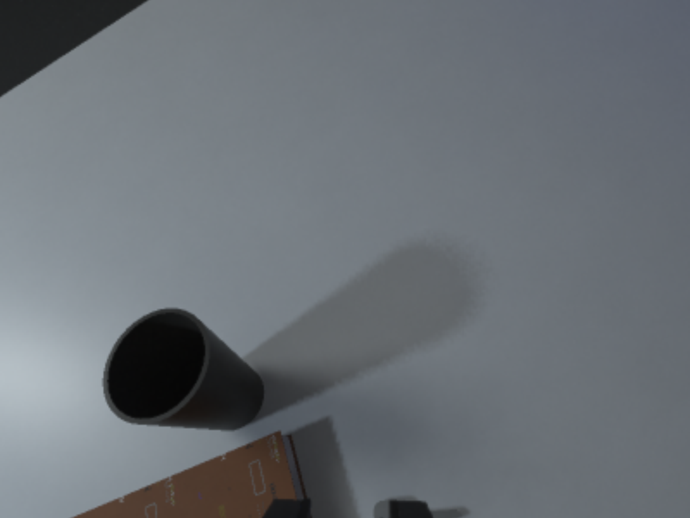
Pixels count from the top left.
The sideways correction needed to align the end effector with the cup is 0.131 metres to the left.
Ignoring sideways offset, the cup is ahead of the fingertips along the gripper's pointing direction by 0.224 metres.
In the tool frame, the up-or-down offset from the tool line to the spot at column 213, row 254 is 0.033 metres up.
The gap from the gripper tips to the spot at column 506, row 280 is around 0.269 metres.
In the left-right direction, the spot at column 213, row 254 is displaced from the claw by 0.134 metres to the left.
